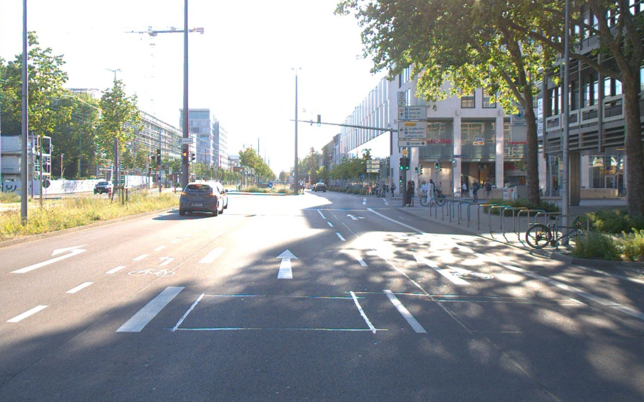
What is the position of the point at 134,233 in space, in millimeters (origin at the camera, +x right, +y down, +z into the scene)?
(-5474, 911, 19790)

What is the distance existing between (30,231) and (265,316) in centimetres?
1157

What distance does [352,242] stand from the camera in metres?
18.7

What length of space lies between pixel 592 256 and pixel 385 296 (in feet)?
26.1

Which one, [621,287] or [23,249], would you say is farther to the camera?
[23,249]

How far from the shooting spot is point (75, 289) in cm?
971

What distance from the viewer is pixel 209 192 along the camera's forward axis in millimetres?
30036

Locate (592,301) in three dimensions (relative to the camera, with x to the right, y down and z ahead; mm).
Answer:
(3899, 1387, 9911)

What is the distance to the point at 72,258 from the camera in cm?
1334

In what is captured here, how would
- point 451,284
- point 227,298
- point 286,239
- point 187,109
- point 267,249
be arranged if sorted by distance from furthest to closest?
point 187,109 → point 286,239 → point 267,249 → point 451,284 → point 227,298

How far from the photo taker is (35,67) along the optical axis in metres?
21.4

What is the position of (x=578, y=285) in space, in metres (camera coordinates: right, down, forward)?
(4.34, 1.36, 11.58)

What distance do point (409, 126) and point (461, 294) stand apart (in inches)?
1519

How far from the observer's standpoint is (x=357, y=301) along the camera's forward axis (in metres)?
9.23

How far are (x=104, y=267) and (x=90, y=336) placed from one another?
5433mm

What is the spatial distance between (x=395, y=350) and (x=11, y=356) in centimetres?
348

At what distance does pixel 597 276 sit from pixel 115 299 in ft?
29.0

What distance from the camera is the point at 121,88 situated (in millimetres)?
31875

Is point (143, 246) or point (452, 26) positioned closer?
point (143, 246)

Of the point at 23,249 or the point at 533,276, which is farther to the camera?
the point at 23,249

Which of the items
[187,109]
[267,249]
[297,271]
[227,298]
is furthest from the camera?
[187,109]

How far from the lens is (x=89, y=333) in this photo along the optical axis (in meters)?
7.11

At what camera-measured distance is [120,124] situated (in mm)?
32045
